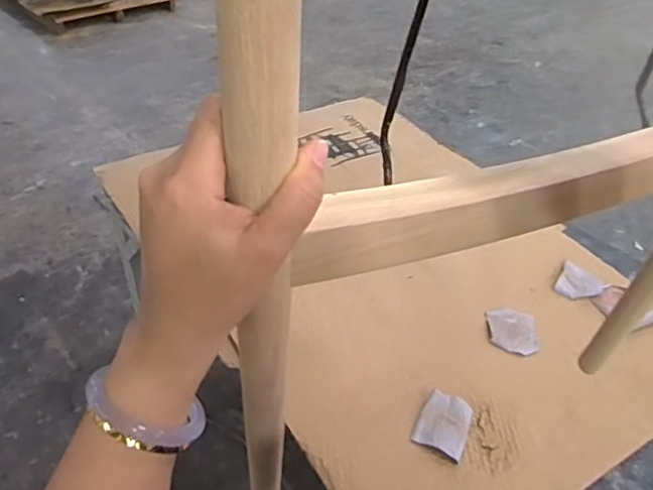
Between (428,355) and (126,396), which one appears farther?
(428,355)

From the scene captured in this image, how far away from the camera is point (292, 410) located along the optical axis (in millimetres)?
1087

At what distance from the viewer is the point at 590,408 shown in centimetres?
112.6

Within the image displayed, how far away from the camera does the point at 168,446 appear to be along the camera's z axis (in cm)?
32.1

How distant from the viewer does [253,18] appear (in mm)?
227

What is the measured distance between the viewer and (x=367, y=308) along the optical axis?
1346 mm

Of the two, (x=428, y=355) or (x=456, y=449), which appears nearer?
(x=456, y=449)

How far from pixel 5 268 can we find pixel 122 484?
7.375 feet

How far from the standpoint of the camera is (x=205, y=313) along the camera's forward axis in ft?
0.99

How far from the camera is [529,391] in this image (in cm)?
116.6

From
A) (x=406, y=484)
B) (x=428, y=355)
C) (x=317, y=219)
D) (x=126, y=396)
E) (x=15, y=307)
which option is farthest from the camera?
(x=15, y=307)

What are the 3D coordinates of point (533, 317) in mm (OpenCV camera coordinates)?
(476, 166, 1335)

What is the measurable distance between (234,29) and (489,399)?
105.8 cm

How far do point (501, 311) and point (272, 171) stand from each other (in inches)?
45.50

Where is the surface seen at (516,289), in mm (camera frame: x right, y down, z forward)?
(466, 110, 1424)

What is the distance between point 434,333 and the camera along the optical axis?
130.1cm

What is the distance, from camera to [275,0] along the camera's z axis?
0.22 meters

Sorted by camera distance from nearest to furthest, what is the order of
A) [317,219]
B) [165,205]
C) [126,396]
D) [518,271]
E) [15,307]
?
1. [165,205]
2. [126,396]
3. [317,219]
4. [518,271]
5. [15,307]

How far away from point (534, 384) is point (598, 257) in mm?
521

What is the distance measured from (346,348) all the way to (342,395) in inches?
5.17

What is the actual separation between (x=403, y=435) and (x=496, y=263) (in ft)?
1.99

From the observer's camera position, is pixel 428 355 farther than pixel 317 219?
Yes

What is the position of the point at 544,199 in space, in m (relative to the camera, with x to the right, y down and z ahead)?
(0.159, -0.033, 0.424)
